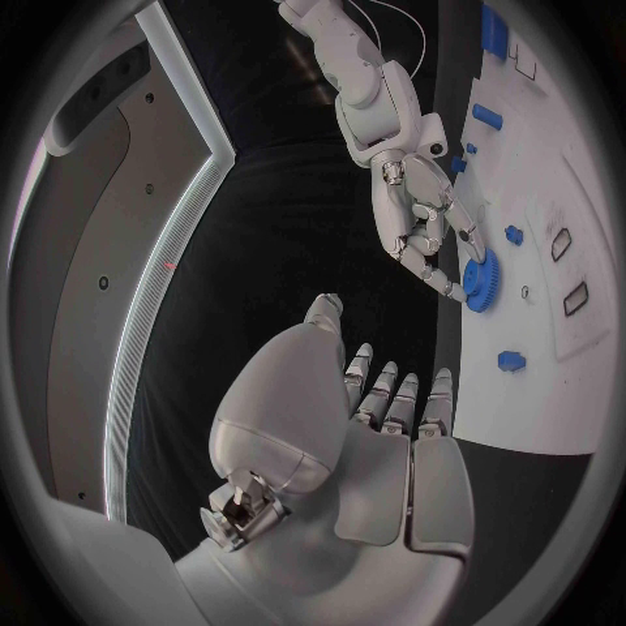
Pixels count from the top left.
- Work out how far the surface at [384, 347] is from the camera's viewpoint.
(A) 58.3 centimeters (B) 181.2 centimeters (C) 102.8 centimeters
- A
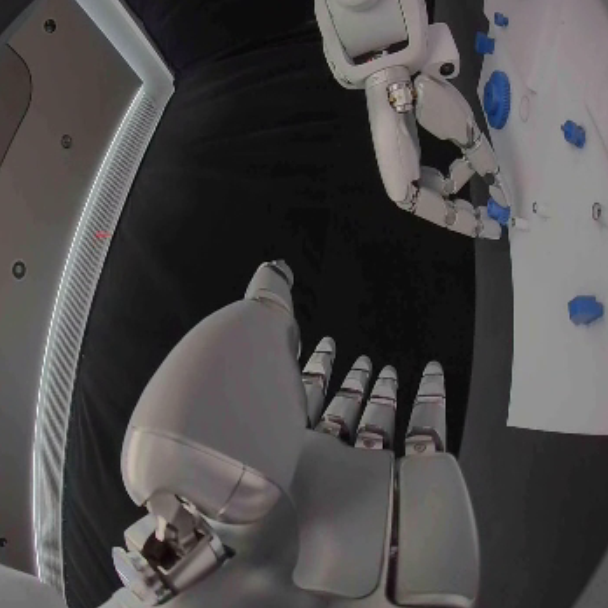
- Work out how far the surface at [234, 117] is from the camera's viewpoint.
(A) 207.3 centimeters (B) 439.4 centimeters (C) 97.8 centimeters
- C
